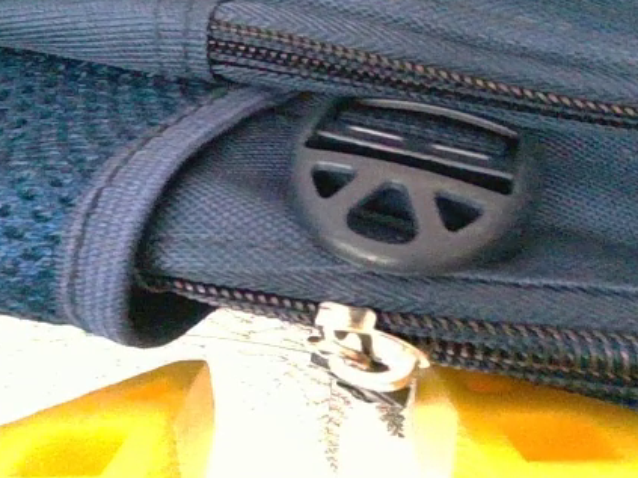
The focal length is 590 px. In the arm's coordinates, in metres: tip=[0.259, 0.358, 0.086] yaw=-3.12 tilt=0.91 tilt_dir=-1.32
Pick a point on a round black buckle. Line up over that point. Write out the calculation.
Round black buckle: at (407, 183)
Where the gripper would land: (387, 403)
Offset right in the picture ≈ 0.020 m
Offset up in the picture ≈ 0.022 m
Picture right, in the arm's axes = (cos(yaw), sin(yaw)) = (cos(-3.12), sin(-3.12)) = (-1.000, -0.022)
Picture up, in the arm's axes = (-sin(yaw), cos(yaw)) = (0.022, -1.000)
Move = offset right × picture right + offset up × picture up = 0.020 × (-1.000, -0.022) + 0.022 × (0.022, -1.000) = (-0.020, -0.022) m
New position = tip + move = (0.259, 0.358) + (-0.020, -0.022) = (0.239, 0.336) m
Length of the move = √((-0.020)² + (-0.022)²) = 0.030 m
Lined up to begin with (within 0.02 m)? 0.030 ≥ 0.02, so no
